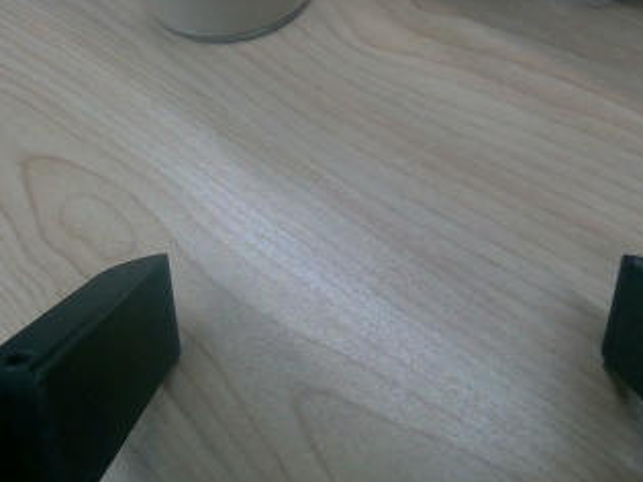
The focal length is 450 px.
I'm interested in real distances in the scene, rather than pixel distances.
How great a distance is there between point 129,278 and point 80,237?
40 mm

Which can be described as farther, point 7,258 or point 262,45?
point 262,45

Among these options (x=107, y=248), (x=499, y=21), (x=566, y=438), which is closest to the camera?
(x=566, y=438)

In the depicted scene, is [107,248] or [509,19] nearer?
[107,248]

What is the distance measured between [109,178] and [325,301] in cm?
6.2

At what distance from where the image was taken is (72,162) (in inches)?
4.48

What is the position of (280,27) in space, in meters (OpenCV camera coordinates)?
(-0.012, -0.063, 0.132)

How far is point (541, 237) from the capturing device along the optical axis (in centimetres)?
9.4

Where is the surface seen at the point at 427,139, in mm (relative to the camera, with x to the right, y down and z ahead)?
(26, -25, 109)

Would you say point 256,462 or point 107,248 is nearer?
point 256,462

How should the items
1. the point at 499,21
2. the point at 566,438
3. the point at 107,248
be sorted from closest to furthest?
1. the point at 566,438
2. the point at 107,248
3. the point at 499,21

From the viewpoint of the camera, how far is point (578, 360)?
0.269 feet

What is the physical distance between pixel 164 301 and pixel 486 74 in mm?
99

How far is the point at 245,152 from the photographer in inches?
4.37

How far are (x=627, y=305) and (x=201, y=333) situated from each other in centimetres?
7.8

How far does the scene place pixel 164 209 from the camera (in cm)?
10.5

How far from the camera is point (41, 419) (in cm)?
5.3

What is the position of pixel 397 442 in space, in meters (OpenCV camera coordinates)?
(0.014, 0.036, 0.079)

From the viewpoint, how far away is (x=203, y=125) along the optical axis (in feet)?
0.380

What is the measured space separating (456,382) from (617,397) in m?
0.030

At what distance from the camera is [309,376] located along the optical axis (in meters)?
0.085

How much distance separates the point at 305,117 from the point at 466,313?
0.063 m

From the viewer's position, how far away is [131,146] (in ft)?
0.377
